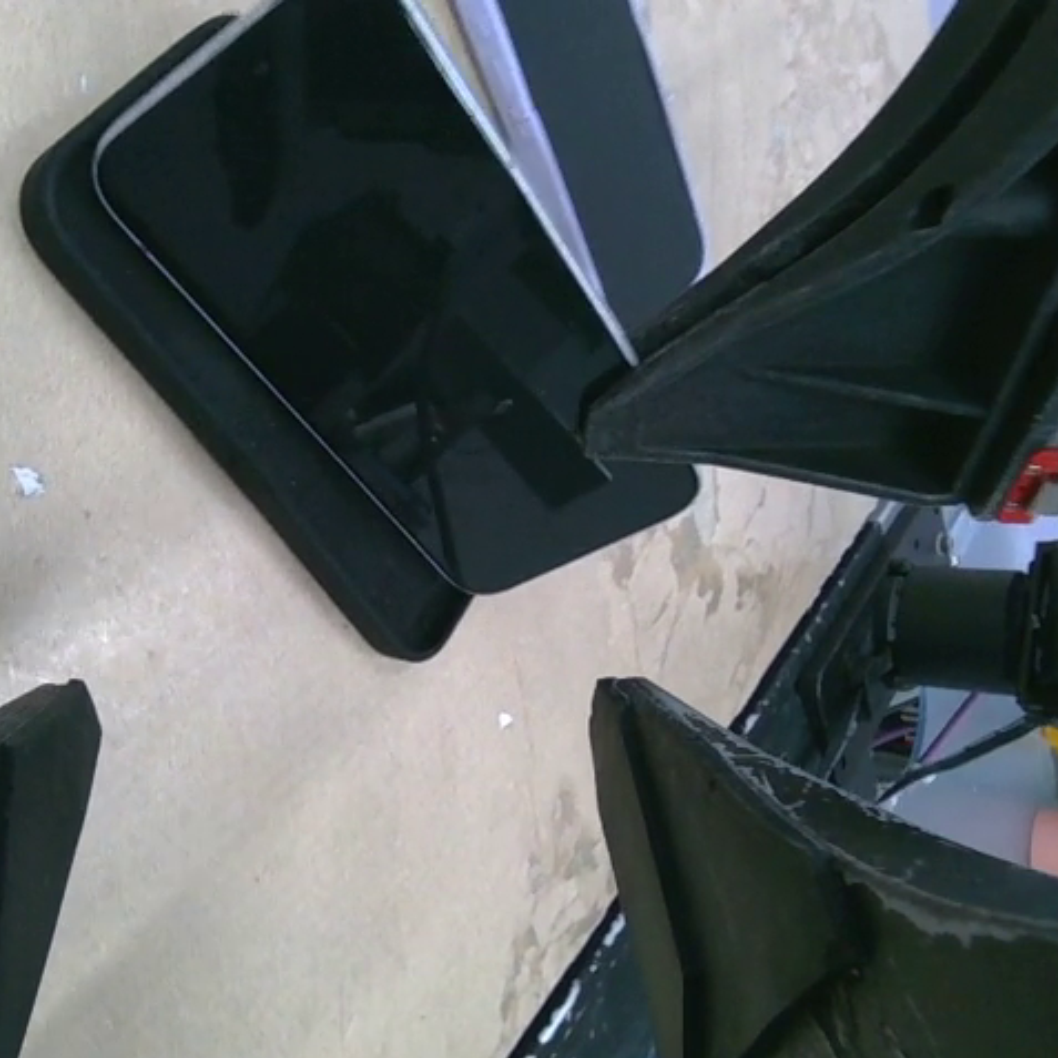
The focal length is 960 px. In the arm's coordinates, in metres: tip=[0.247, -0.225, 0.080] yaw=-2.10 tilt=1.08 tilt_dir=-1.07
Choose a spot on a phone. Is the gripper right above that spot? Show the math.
Phone: at (307, 182)
Where the gripper would land: (121, 665)
Offset right in the picture ≈ 0.014 m
Offset up in the picture ≈ 0.094 m
Picture right, in the arm's axes = (cos(yaw), sin(yaw)) = (cos(-2.10), sin(-2.10)) = (-0.505, -0.863)
Picture up, in the arm's axes = (-sin(yaw), cos(yaw)) = (0.863, -0.505)
Move = offset right × picture right + offset up × picture up = 0.014 × (-0.505, -0.863) + 0.094 × (0.863, -0.505) = (0.074, -0.060) m
Goal = tip + move = (0.247, -0.225) + (0.074, -0.060) = (0.321, -0.285) m
Length of the move = √(0.074² + (-0.060)²) = 0.095 m
Lined up (within 0.02 m)? 0.095 ≥ 0.02, so no
